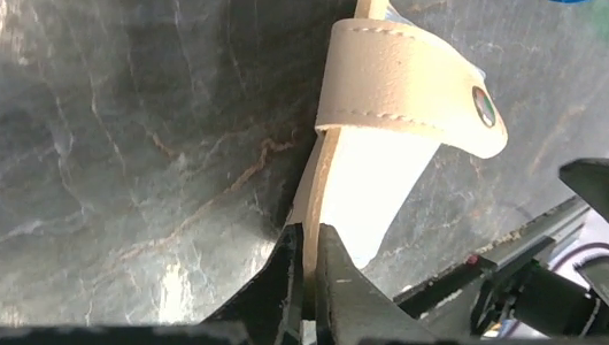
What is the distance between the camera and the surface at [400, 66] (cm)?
13.3 cm.
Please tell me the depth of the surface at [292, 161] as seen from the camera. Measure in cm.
The depth is 18.6 cm.
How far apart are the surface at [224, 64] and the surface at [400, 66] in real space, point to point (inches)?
Approximately 2.0 in.
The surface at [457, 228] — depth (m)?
About 0.344 m from the camera.
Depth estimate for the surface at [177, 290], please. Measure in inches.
I'd say 6.6 in.
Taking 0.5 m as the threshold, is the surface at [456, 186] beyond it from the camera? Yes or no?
no
